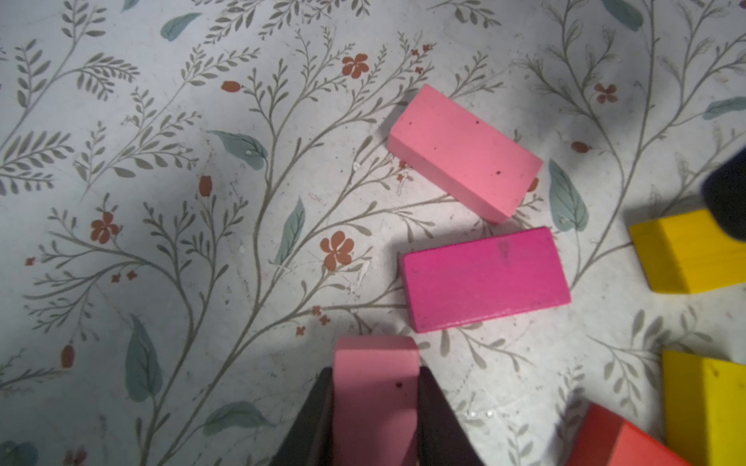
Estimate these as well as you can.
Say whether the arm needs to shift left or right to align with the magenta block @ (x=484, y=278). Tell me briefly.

The magenta block @ (x=484, y=278) is positioned to the gripper's right.

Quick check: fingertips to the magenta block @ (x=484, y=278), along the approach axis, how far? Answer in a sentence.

Only counting the approach direction, the magenta block @ (x=484, y=278) is forward of the fingertip plane by 1.8 cm.

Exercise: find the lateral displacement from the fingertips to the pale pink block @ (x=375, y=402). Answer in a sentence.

The left-right offset of the pale pink block @ (x=375, y=402) with respect to the end effector is 0.1 cm to the right.

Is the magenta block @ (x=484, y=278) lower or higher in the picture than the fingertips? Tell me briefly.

In the picture, the magenta block @ (x=484, y=278) appears higher than the fingertips.

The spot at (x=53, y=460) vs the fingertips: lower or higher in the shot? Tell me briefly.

In the shot, the spot at (x=53, y=460) appears lower than the fingertips.

